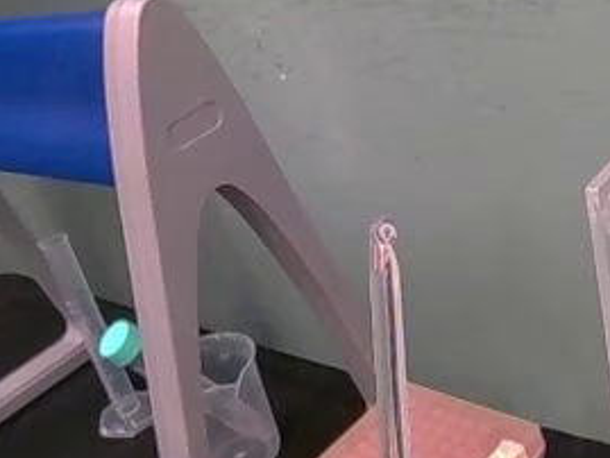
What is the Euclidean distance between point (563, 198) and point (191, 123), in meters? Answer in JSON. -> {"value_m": 0.45}
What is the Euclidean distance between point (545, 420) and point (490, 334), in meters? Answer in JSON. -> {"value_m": 0.10}
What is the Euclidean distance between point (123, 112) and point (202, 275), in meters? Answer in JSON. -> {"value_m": 0.85}
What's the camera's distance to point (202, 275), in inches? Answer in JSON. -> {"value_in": 46}
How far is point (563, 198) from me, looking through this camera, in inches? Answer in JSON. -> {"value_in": 28}
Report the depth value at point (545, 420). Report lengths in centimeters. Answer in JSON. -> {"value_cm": 87}
